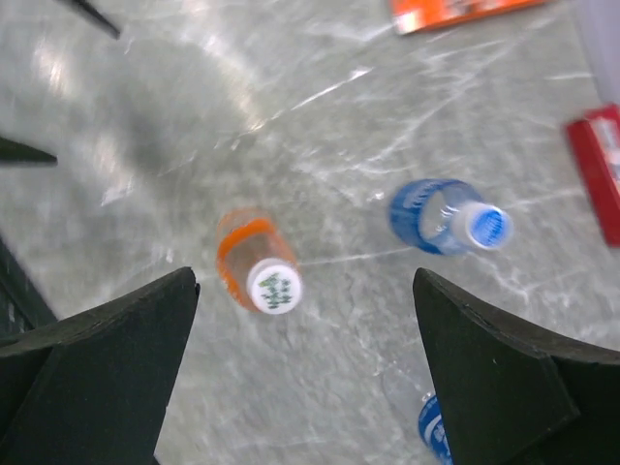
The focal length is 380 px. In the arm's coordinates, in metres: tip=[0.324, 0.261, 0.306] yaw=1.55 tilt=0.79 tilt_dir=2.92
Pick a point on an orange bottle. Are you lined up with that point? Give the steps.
Orange bottle: at (246, 236)
Where the gripper would land if it went straight down: (266, 220)
Offset right in the image ≈ -0.022 m
Offset up in the image ≈ 0.003 m
Image right, in the arm's axes = (cos(yaw), sin(yaw)) = (cos(1.55), sin(1.55)) = (0.021, 1.000)
Image up, in the arm's axes = (-sin(yaw), cos(yaw)) = (-1.000, 0.021)
Move = offset right · image right + offset up · image up = -0.022 · (0.021, 1.000) + 0.003 · (-1.000, 0.021) = (-0.003, -0.022) m
Goal = tip + move = (0.324, 0.261) + (-0.003, -0.022) = (0.321, 0.239) m
Length of the move = √((-0.003)² + (-0.022)²) = 0.022 m
Lined up (within 0.02 m)? 0.022 ≥ 0.02, so no
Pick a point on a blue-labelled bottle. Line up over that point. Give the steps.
Blue-labelled bottle: at (442, 217)
Where the gripper would land if it went straight down: (266, 220)
Offset right in the image ≈ 0.124 m
Offset up in the image ≈ 0.014 m
Image right, in the arm's axes = (cos(yaw), sin(yaw)) = (cos(1.55), sin(1.55)) = (0.021, 1.000)
Image up, in the arm's axes = (-sin(yaw), cos(yaw)) = (-1.000, 0.021)
Move = offset right · image right + offset up · image up = 0.124 · (0.021, 1.000) + 0.014 · (-1.000, 0.021) = (-0.011, 0.124) m
Goal = tip + move = (0.324, 0.261) + (-0.011, 0.124) = (0.313, 0.385) m
Length of the move = √((-0.011)² + 0.124²) = 0.124 m
Lined up to begin with (within 0.02 m)? 0.124 ≥ 0.02, so no
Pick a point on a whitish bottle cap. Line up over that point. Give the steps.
Whitish bottle cap: at (482, 227)
Where the gripper would land if it went straight down: (266, 220)
Offset right in the image ≈ 0.133 m
Offset up in the image ≈ 0.010 m
Image right, in the arm's axes = (cos(yaw), sin(yaw)) = (cos(1.55), sin(1.55)) = (0.021, 1.000)
Image up, in the arm's axes = (-sin(yaw), cos(yaw)) = (-1.000, 0.021)
Move = offset right · image right + offset up · image up = 0.133 · (0.021, 1.000) + 0.010 · (-1.000, 0.021) = (-0.007, 0.133) m
Goal = tip + move = (0.324, 0.261) + (-0.007, 0.133) = (0.317, 0.394) m
Length of the move = √((-0.007)² + 0.133²) = 0.133 m
Lined up to begin with (within 0.02 m)? 0.133 ≥ 0.02, so no
